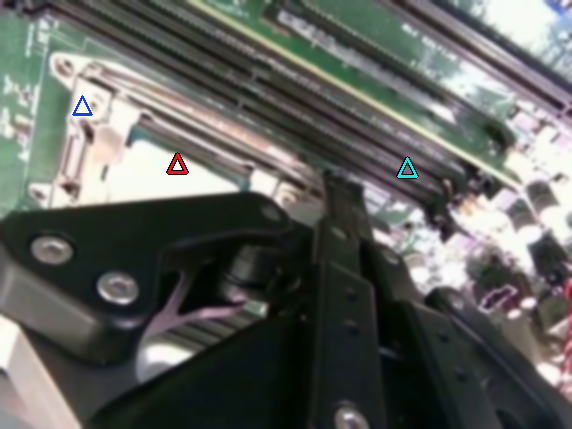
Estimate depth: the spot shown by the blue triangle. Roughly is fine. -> About 15 cm.
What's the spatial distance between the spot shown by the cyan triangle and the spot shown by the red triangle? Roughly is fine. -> About 8 cm.
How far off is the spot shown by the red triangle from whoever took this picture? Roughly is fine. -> About 15 cm.
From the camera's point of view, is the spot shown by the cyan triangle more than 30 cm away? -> No.
